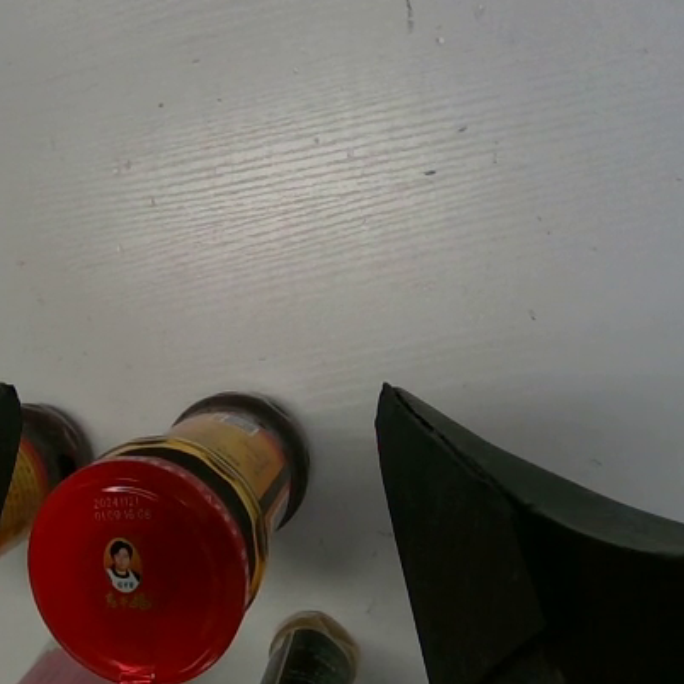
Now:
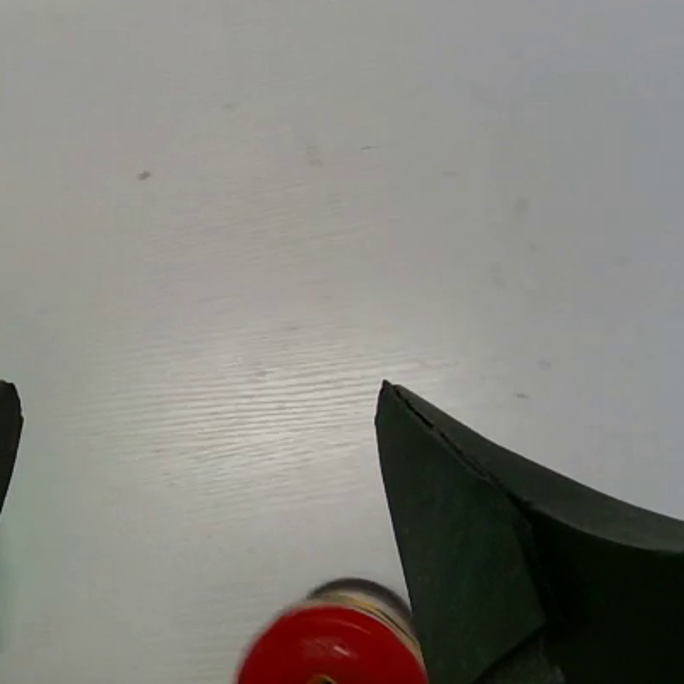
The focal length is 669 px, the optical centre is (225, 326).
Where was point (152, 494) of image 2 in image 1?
[25, 312]
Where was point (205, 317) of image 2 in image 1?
[63, 98]
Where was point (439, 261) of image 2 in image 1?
out of view
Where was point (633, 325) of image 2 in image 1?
[583, 68]
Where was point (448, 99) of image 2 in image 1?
out of view
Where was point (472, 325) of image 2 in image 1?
[380, 83]
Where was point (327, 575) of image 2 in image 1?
[215, 388]
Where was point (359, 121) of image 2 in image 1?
out of view
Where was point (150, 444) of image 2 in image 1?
[18, 257]
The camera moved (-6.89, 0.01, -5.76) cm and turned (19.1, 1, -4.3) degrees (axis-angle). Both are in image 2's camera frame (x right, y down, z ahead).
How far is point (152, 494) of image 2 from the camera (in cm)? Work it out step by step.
Match in image 1: (25, 312)
Lens distortion: small
Without the rotation = (25, 312) rotated by (-19.1, -1, 4.3) degrees = (-5, 526)
Disparity in x = -5 - 152 = -157 px
Pixels from centre = -5 - 225 = -230 px
Depth = (focal length * move right - pixels from centre * move ahead) / disparity = (669 * (-6.89) - (-230) * (-5.76)) / (-157) = (-4609.41 - 1324.8) / (-157) = -5934.21 / (-157) = 37.8 cm
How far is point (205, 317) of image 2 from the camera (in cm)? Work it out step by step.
Match in image 1: (63, 98)
Lens distortion: small
Without the rotation = (63, 98) rotated by (-19.1, -1, 4.3) degrees = (69, 318)
Disparity in x = 69 - 205 = -136 px
Pixels from centre = 69 - 225 = -156 px
Depth = (focal length * move right - pixels from centre * move ahead) / disparity = (669 * (-6.89) - (-156) * (-5.76)) / (-136) = (-4609.41 - 898.56) / (-136) = -5507.97 / (-136) = 40.5 cm
